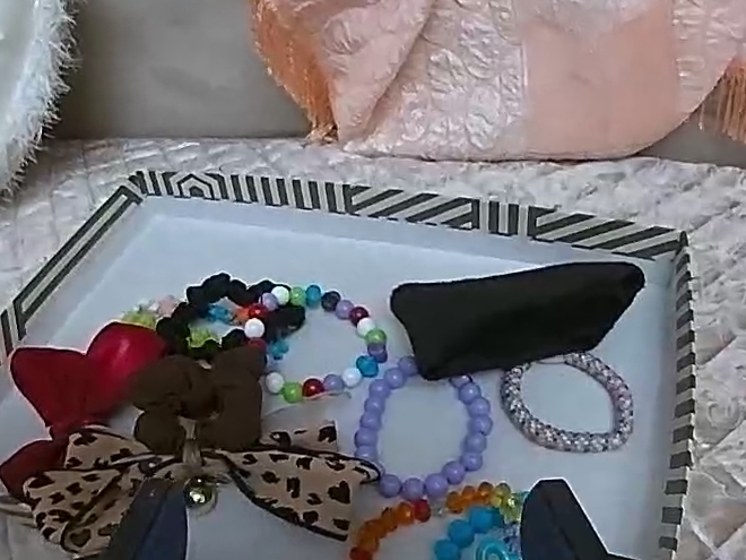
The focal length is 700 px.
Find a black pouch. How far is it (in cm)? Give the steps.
Location: (515, 318)
Endpoints: (407, 333), (628, 304)
Span in pixels = √((628 - 407)² + (333 - 304)²) = 223 px
Actual span ≈ 10.0 cm
Distance = focal length × actual span / span in pixels = 700 × 10.0 / 223 = 31.4 cm
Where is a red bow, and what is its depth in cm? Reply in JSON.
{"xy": [69, 385], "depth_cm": 30.9}
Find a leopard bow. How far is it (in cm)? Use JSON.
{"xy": [76, 502], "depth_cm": 24.8}
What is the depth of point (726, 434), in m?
0.272
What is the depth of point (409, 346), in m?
0.334
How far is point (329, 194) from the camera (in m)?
0.385
